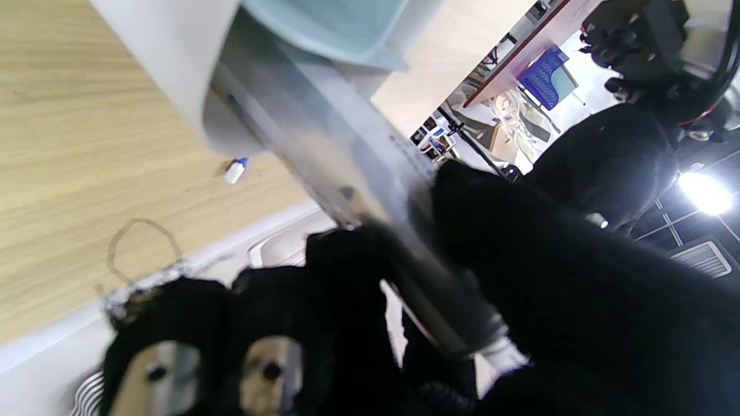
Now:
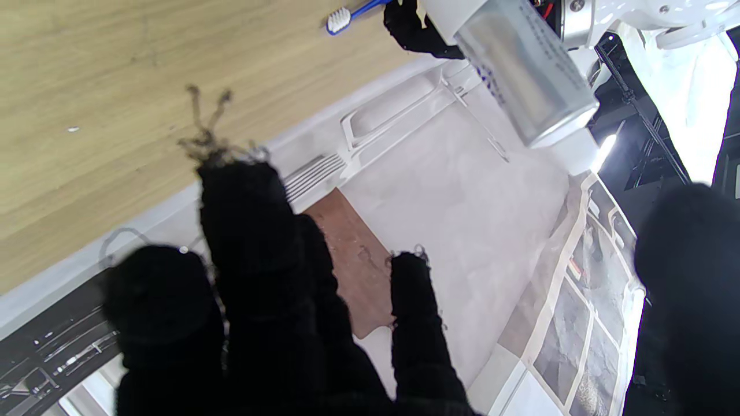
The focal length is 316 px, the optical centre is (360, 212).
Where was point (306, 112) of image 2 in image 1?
[189, 244]
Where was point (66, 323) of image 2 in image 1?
out of view
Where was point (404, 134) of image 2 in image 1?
hidden
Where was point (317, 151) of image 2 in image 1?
hidden
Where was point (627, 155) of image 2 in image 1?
hidden
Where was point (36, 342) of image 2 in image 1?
out of view
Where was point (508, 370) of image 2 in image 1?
out of view
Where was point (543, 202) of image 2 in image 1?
hidden
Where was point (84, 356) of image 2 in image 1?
out of view
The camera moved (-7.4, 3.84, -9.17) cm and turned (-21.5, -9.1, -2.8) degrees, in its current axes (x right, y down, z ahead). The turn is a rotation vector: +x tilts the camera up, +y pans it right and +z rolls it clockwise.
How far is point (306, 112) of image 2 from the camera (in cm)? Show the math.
In image 1: (189, 244)
Lens distortion: small
With the camera's turn undone = (189, 244) rotated by (21.5, 9.1, 2.8) degrees = (246, 118)
Shift in x = 246 - 306 = -60 px
Pixels from centre = 246 - 360 = -114 px
Depth = (focal length · move right - pixels from centre · move ahead) / shift = (316 · (-7.4) - (-114) · (-9.17)) / (-60) = (-2338.4 - 1045.38) / (-60) = -3383.78 / (-60) = 56.4 cm
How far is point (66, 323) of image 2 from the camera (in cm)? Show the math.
In image 1: out of view, so can't triangulate
Estimated depth ≈ 40.9 cm
